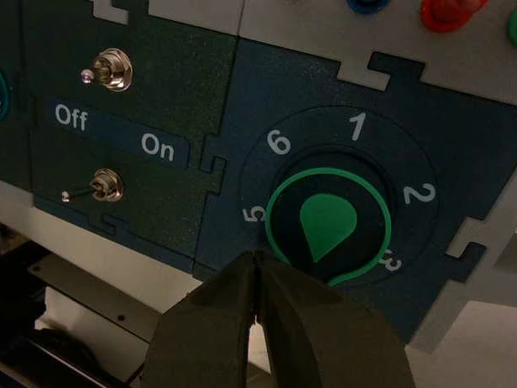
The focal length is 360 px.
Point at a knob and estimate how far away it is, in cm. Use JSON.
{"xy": [327, 225], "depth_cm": 11.8}
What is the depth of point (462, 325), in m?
0.226
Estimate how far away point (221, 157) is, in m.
0.144
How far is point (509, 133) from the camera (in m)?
0.108
